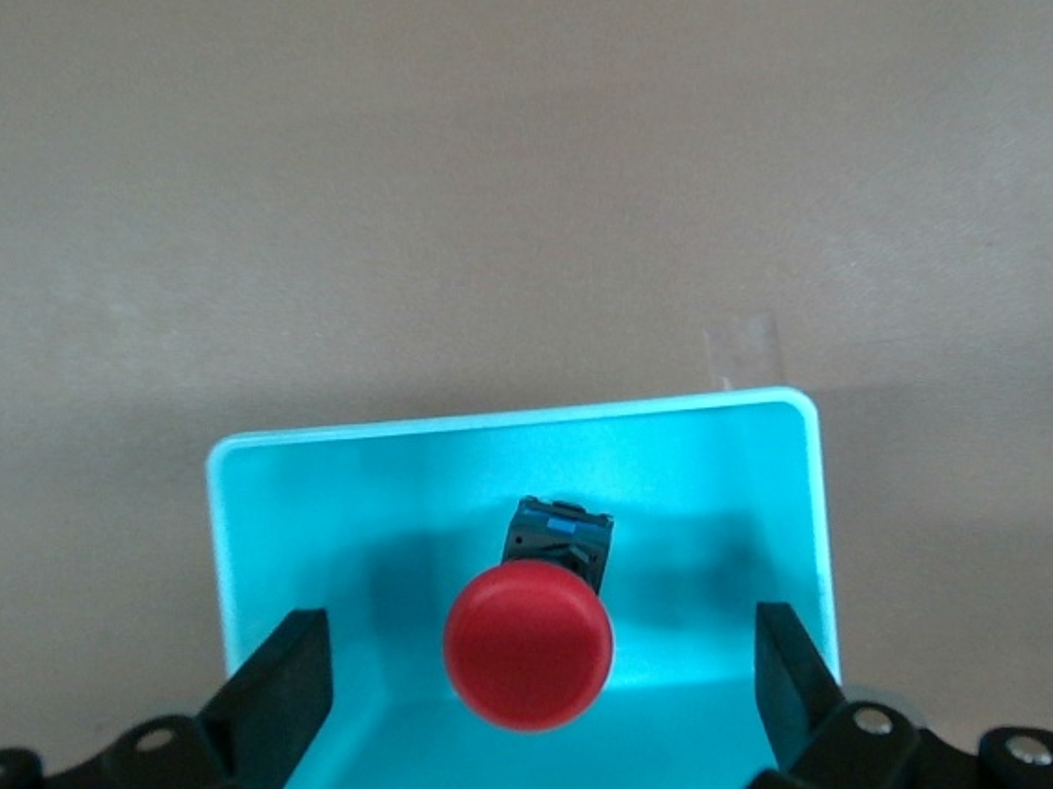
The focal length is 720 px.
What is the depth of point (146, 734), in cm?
10.3
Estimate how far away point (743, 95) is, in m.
0.237
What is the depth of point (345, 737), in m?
0.218
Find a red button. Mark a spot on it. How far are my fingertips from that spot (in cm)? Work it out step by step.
Where the fingertips would meet: at (546, 623), depth ≈ 16.4 cm
Red button: at (531, 648), depth ≈ 16.5 cm
Forward = object depth - fingertip depth = 16.5 - 16.4 = 0.1 cm
Right of the fingertips ≈ -0.4 cm
Down from the fingertips ≈ 0.6 cm
Straight-line distance = √(forward² + right² + down²) = √(0.1² + (-0.4)² + 0.6²) = 0.7 cm
